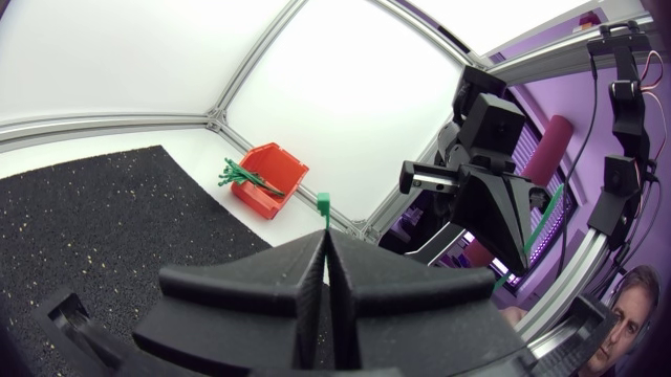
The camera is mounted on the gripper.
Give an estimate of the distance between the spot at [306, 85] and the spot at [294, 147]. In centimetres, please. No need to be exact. They're about 22 centimetres apart.
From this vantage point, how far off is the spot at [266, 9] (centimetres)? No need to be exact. The camera is 66 centimetres from the spot at [266, 9].
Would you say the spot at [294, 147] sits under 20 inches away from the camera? no
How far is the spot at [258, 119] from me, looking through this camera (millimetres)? About 837 millimetres from the camera.
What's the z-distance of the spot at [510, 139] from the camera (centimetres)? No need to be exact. 16 centimetres.
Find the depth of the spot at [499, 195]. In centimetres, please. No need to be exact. Depth: 14 centimetres.
